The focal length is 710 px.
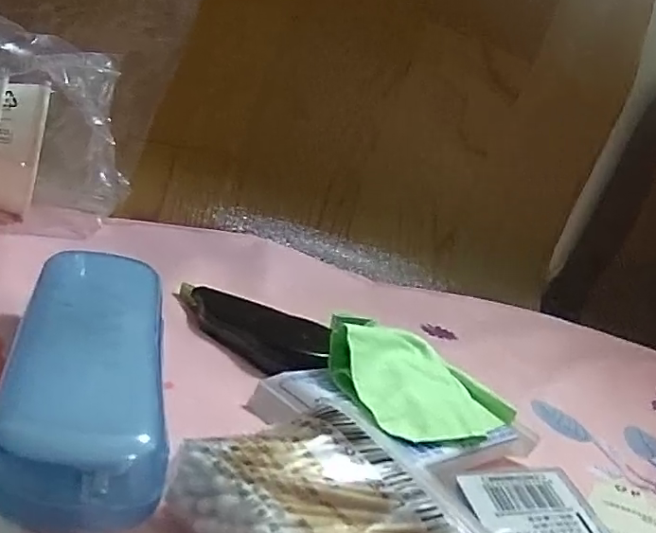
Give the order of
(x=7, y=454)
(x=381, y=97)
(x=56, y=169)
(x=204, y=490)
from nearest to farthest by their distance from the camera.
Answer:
1. (x=7, y=454)
2. (x=204, y=490)
3. (x=56, y=169)
4. (x=381, y=97)

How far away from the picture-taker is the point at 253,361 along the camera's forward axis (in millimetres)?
314

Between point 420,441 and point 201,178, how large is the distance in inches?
12.07

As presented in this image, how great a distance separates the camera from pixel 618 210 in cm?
58.8

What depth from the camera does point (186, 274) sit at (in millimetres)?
394

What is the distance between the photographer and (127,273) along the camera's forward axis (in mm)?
275

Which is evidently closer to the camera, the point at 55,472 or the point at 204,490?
the point at 55,472

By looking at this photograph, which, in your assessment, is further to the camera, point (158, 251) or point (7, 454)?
point (158, 251)

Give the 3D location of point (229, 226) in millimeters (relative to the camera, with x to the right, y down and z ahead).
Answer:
(-73, -31, 526)

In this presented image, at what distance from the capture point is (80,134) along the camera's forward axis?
39.5 cm

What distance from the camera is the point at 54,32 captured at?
0.44 meters

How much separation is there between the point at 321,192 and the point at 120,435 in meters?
0.37

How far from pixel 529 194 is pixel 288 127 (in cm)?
20.9

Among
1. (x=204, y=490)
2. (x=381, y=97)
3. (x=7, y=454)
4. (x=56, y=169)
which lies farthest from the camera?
(x=381, y=97)

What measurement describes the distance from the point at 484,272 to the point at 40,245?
368mm

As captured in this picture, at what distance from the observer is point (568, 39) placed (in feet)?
1.70

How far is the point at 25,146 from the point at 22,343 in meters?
0.21

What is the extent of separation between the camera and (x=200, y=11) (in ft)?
1.51

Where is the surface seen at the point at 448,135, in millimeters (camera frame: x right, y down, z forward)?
(92, -103, 536)

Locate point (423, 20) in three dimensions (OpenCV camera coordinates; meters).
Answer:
(0.069, -0.183, 0.495)

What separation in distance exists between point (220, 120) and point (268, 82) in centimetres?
4.4

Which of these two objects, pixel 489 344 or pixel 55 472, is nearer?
pixel 55 472

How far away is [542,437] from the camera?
0.34 m
